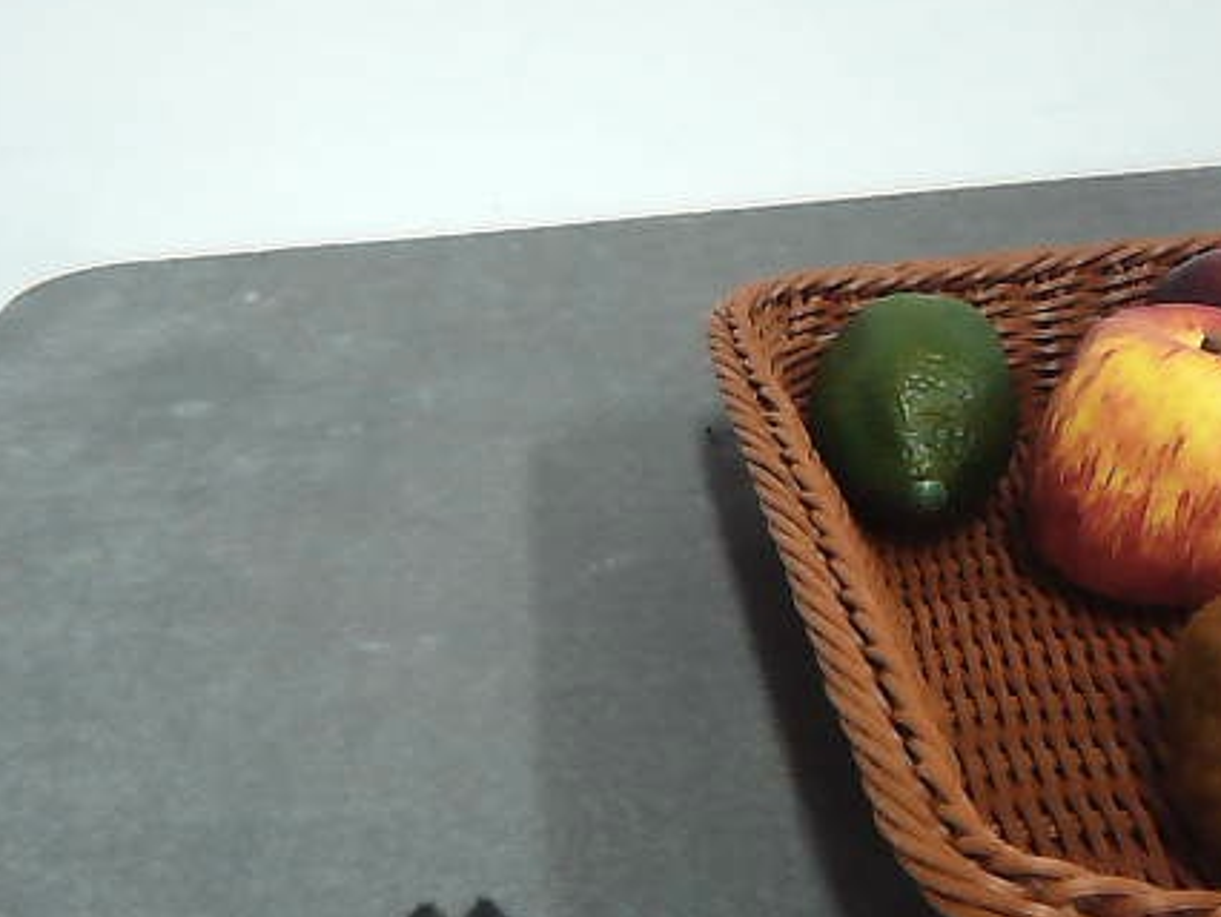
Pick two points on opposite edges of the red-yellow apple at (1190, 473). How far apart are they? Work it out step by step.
Real size ≈ 7.4 cm
Edges: (1172, 604), (1214, 306)
Size in the image = √((1214 - 1172)² + (604 - 306)²) = 301 px
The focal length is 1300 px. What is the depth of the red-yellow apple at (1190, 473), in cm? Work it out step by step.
Depth = focal length × real size / size in the image = 1300 × 7.4 / 301 = 32.0 cm
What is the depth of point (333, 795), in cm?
32.1
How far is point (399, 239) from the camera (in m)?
0.711
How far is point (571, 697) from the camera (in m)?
0.345
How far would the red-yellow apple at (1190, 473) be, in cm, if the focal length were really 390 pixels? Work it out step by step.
Depth = focal length × real size / size in the image = 390 × 7.4 / 301 = 9.6 cm
